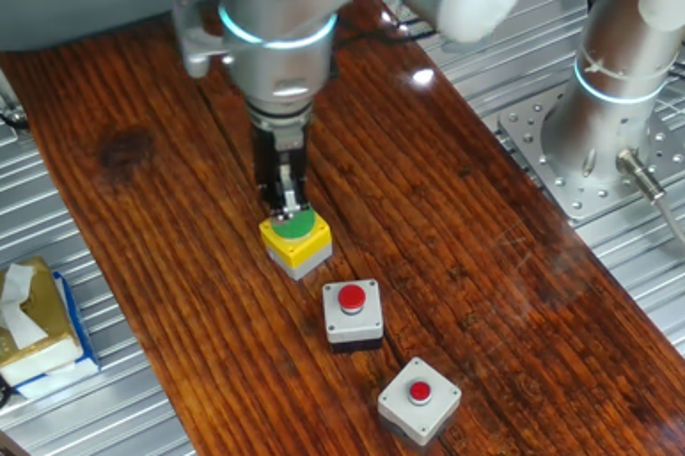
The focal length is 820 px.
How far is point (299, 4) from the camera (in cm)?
67.2
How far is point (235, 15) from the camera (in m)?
0.692
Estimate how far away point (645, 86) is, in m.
1.054
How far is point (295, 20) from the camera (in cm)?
68.5
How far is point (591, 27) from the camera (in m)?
1.029
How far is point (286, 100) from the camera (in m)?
0.763
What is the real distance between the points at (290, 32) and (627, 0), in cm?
45.2
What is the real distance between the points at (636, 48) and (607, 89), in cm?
8.0
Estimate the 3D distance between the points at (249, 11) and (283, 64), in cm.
6.0
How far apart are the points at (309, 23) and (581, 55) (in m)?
0.500
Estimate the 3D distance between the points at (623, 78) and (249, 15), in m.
0.545
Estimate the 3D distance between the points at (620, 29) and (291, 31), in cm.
46.7
